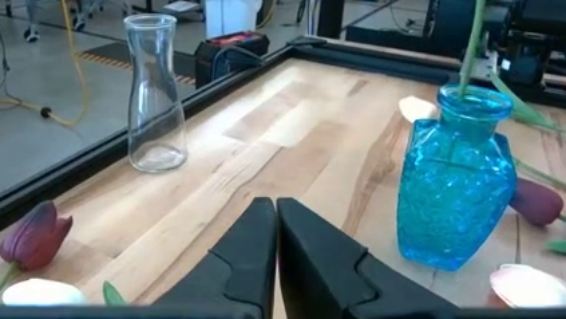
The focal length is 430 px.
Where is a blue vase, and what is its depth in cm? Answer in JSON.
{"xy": [456, 186], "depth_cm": 28.6}
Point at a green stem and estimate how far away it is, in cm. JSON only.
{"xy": [11, 271], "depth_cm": 29.9}
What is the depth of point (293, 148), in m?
0.478
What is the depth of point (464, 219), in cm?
29.2
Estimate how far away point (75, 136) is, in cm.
227.9
